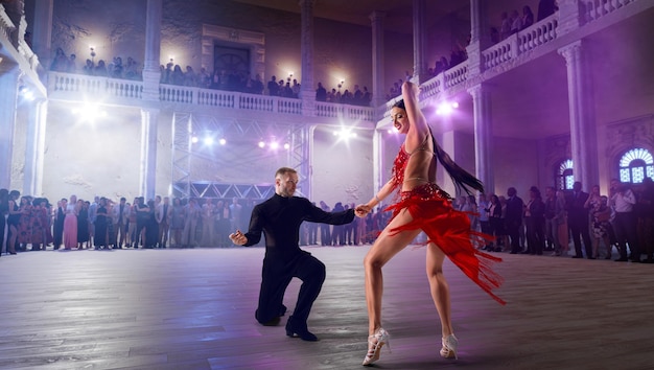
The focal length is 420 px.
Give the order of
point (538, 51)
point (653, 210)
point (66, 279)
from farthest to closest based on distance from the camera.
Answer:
point (538, 51), point (653, 210), point (66, 279)

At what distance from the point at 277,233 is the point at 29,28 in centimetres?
1967

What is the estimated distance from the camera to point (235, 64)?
69.3 ft

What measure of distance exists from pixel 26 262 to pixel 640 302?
9.33 m

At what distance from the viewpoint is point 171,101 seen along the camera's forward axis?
17.1 meters

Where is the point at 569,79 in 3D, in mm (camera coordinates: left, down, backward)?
(-6101, -2637, -10617)

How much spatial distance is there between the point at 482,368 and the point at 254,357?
117 centimetres

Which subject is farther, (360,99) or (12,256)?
(360,99)

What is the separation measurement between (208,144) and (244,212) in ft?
16.3

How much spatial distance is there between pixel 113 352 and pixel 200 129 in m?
16.9

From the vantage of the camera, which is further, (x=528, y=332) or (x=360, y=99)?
(x=360, y=99)

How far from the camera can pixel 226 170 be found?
19.0 meters

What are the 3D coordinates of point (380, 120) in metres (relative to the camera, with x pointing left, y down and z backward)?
(-2.55, -3.04, -20.02)

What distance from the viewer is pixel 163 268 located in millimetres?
7016

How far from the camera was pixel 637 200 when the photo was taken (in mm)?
8195

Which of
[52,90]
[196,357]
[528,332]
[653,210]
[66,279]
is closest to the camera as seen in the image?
[196,357]

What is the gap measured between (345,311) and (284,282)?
2.14 ft

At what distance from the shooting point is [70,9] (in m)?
18.1

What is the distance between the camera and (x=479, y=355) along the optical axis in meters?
2.32

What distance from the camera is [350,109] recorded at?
19984 millimetres

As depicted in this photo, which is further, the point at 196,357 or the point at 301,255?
the point at 301,255

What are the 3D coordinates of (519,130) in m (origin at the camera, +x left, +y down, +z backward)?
(-8.55, -2.43, -18.75)

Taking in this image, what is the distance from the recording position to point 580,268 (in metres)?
6.98
